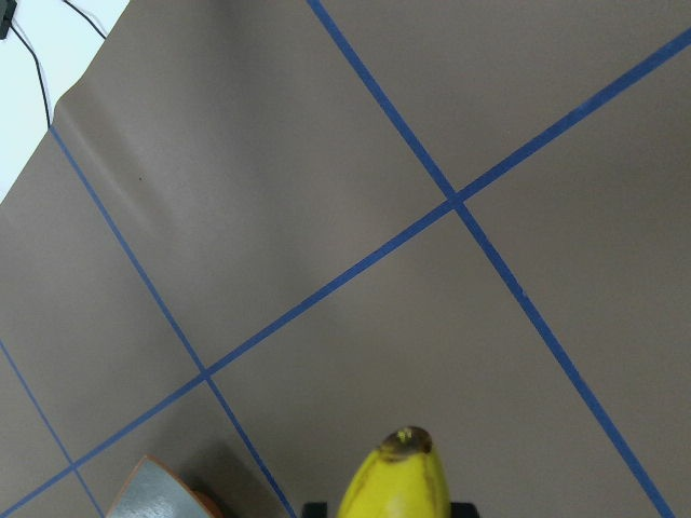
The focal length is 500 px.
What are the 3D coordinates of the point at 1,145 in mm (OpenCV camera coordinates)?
(-632, -206, 910)

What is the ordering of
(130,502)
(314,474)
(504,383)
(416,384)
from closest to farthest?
(504,383)
(416,384)
(314,474)
(130,502)

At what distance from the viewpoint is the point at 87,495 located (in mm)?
848

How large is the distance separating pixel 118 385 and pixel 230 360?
233 mm

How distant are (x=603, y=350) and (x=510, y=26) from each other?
279 millimetres

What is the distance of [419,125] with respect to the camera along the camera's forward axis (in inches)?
17.71

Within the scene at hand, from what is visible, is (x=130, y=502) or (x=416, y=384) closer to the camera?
(x=416, y=384)

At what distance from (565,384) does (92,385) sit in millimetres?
678

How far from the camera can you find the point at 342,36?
0.464m

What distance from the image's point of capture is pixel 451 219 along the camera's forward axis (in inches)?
17.95

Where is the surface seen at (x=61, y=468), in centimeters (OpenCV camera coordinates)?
(-49.8, 37.1, 86.9)

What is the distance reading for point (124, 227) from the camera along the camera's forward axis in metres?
0.656

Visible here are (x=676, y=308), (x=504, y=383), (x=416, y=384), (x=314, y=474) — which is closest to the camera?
(x=676, y=308)

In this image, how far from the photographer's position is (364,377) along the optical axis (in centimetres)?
53.7

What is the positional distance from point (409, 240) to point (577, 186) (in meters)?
0.153

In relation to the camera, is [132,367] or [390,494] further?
[132,367]

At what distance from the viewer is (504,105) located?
414 millimetres

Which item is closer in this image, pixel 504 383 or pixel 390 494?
pixel 390 494

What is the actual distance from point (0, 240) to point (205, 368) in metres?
0.435

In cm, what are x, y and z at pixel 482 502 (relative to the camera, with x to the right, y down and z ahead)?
(13.8, 24.9, 50.5)

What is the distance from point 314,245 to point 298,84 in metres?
0.163

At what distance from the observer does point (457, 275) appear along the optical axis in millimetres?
465

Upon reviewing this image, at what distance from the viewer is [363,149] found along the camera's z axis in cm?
47.9
